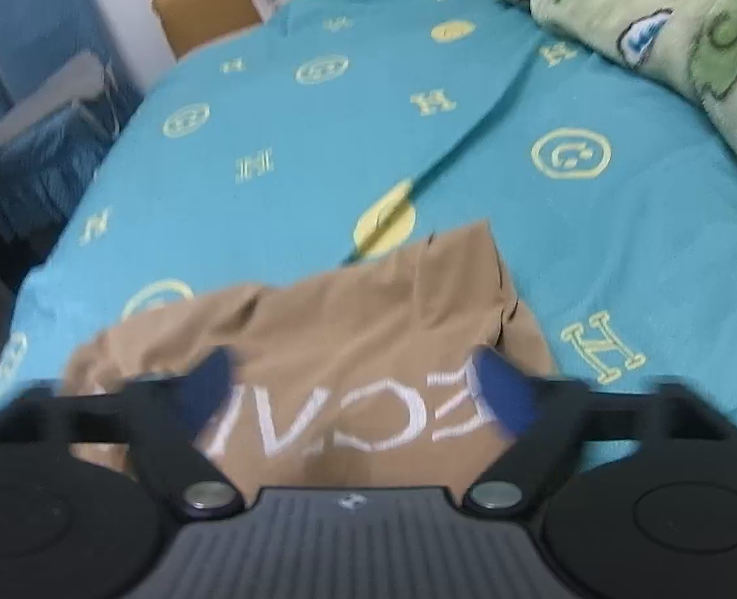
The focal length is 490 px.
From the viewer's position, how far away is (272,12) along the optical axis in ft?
2.499

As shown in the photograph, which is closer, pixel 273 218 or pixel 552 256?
pixel 552 256

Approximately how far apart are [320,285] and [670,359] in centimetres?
20.3

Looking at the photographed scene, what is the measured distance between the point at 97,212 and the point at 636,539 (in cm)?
51.4

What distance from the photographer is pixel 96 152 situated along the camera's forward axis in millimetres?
890

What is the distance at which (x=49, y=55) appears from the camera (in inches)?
38.62

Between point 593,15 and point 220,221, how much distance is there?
17.75 inches

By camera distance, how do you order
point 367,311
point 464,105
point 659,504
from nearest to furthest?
point 659,504, point 367,311, point 464,105

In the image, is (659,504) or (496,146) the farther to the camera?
(496,146)

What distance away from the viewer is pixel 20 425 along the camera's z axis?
0.223 feet

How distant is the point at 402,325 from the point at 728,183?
0.285 m

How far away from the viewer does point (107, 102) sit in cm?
90.6

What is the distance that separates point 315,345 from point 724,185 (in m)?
0.324

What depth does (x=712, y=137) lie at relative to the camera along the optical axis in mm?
331

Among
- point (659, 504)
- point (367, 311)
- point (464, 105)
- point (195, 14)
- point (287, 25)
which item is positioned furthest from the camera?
point (195, 14)

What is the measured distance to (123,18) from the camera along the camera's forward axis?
997 millimetres

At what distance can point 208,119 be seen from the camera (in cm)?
52.6

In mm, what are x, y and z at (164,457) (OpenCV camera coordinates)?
(-30, 24, 67)

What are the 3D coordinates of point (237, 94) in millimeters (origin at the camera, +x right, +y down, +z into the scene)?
(-163, -251, 554)

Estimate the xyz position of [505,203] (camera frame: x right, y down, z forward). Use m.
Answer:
(0.101, -0.069, 0.347)

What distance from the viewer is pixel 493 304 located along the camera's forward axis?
0.797ft

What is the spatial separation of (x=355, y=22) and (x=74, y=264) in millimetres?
519

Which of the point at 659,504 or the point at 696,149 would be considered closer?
the point at 659,504
